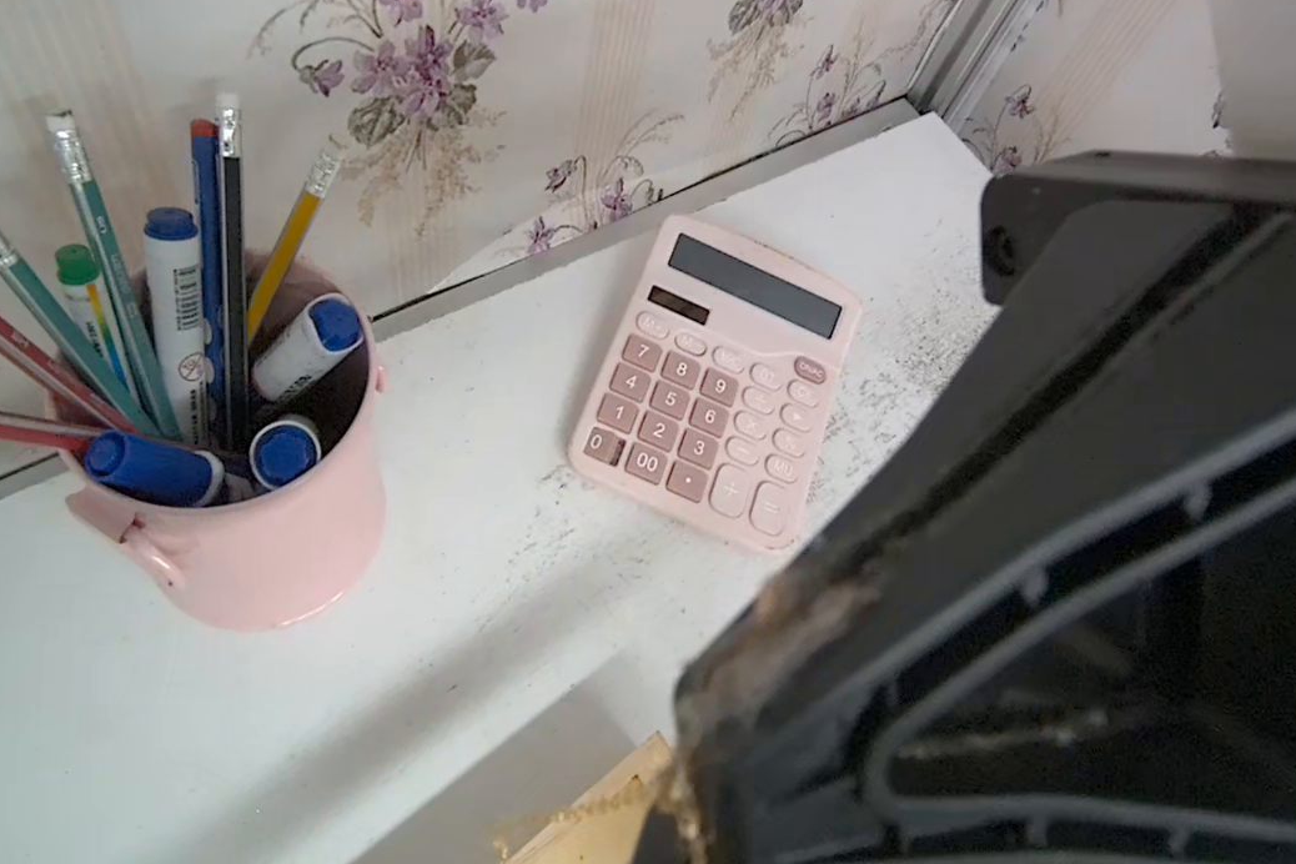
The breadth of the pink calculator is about 11.7 centimeters.
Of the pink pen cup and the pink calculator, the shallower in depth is the pink pen cup.
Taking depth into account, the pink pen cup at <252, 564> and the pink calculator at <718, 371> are 23.0 centimeters apart.
